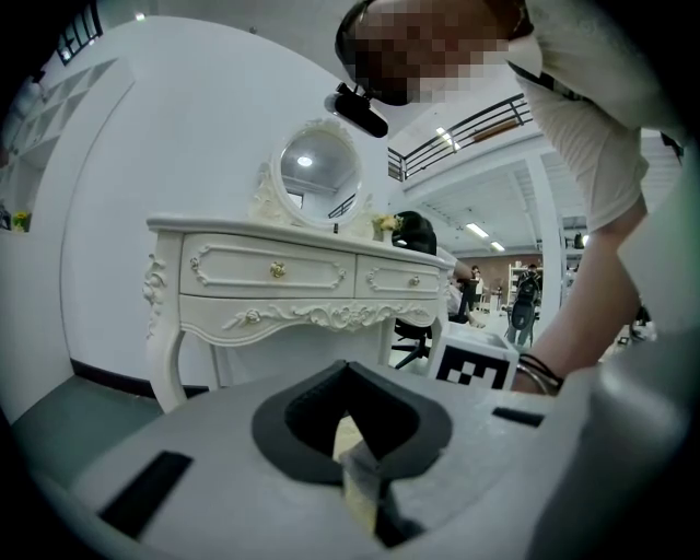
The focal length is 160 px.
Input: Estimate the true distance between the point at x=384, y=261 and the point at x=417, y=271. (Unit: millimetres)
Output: 140 mm.
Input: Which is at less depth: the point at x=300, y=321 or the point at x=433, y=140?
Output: The point at x=300, y=321.
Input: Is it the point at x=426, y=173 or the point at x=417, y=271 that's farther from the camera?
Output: The point at x=426, y=173.
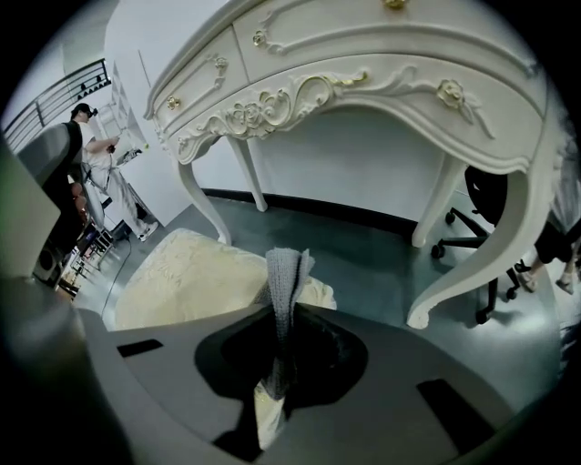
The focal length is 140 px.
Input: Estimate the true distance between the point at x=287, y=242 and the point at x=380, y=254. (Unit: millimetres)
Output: 482 mm.
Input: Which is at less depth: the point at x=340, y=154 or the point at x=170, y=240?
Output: The point at x=170, y=240.
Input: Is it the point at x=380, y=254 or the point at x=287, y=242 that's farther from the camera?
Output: The point at x=287, y=242.
